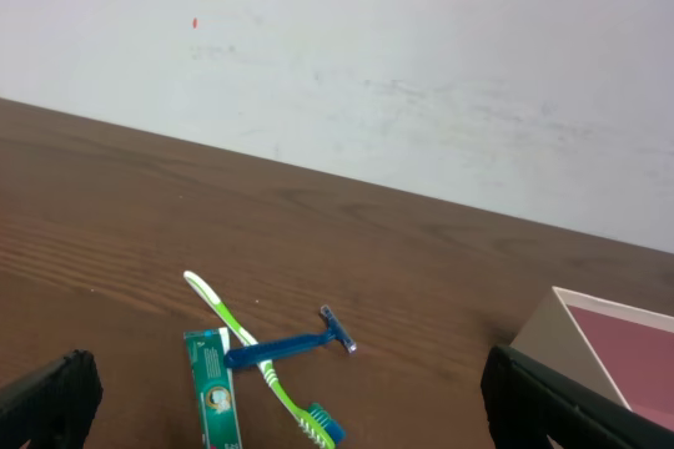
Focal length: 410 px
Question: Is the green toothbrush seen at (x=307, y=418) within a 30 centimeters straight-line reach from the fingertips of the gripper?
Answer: yes

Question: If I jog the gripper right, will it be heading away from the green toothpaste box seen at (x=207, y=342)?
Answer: yes

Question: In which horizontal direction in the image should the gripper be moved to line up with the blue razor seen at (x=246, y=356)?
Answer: left

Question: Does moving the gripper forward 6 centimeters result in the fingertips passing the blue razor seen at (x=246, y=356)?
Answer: no

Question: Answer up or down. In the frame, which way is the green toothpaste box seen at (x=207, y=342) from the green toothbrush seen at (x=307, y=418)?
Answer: up

